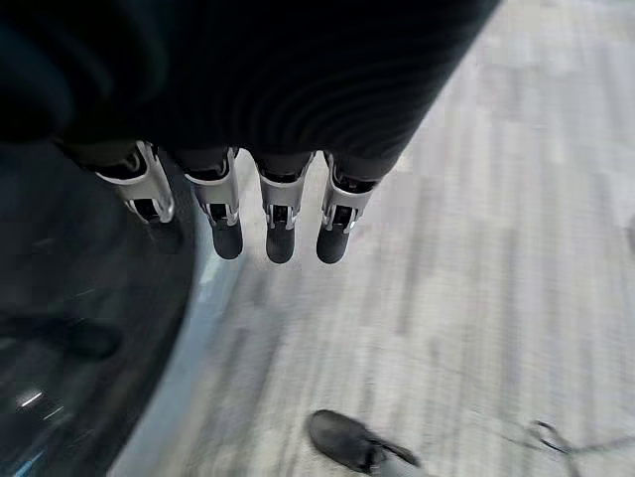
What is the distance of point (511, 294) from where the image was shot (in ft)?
1.983

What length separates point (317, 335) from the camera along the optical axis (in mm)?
593

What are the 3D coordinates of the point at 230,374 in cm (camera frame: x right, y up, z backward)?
(-13.2, -21.8, -57.3)

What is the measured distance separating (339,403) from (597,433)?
1.388 feet

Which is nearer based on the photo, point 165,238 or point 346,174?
point 346,174

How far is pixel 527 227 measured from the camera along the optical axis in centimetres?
65.2

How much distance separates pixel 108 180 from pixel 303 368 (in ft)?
1.749

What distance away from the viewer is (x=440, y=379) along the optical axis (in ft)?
1.847

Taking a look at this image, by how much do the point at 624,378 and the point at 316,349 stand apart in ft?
1.769

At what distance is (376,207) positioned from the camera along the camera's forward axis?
67.8 centimetres

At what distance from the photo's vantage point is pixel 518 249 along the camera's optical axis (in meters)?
0.633

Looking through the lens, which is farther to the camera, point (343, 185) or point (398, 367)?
point (398, 367)

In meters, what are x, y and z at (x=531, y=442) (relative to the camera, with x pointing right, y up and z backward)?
(0.373, -0.307, -0.512)

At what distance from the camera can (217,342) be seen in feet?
1.735

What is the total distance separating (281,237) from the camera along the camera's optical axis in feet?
0.550

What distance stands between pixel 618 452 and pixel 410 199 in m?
0.551

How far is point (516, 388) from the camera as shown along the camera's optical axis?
0.551 m

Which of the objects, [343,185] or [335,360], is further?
[335,360]

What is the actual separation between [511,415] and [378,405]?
0.730ft

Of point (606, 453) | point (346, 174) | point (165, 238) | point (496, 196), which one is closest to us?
point (346, 174)

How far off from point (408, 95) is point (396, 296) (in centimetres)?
59.8

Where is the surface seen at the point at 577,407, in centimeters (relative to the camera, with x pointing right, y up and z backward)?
(46.6, -25.9, -52.9)

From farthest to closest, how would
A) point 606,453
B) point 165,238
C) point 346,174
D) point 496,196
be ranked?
point 496,196 > point 606,453 > point 165,238 > point 346,174
